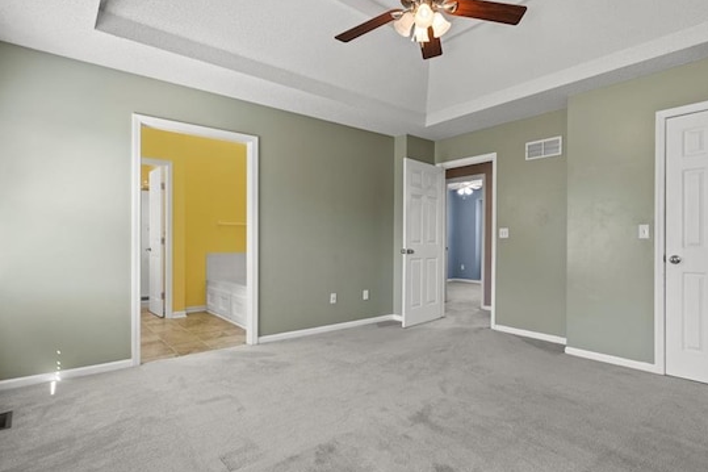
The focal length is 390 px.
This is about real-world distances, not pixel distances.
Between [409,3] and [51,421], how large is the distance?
3.38 metres

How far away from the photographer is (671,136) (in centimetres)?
314

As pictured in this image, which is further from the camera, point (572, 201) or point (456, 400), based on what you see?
point (572, 201)

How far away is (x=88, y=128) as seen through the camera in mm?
3381

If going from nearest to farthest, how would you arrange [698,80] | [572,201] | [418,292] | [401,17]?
[401,17], [698,80], [572,201], [418,292]

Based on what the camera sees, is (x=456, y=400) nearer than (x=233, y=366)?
Yes

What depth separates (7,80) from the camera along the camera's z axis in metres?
3.10

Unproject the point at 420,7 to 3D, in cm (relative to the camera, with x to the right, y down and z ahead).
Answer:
(41, -139, 239)

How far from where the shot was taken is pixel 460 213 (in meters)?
11.3

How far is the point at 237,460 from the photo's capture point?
2.01 m

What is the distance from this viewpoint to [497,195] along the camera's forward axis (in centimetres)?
487

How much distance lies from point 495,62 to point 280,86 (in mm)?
2117

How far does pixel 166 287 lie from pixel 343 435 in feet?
14.4

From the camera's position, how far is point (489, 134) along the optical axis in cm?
498

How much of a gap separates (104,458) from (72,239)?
6.31 ft

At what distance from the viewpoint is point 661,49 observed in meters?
2.97

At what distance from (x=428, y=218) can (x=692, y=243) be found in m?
2.89

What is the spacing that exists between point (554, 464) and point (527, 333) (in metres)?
2.81

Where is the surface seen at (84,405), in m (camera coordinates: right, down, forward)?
(-1.79, 1.13, 2.72)

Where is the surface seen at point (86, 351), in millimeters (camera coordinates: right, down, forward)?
(-2175, 946, 3335)

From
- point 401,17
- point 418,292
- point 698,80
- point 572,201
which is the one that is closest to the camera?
point 401,17

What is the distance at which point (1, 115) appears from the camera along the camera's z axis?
3075mm

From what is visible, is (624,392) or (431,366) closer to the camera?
(624,392)
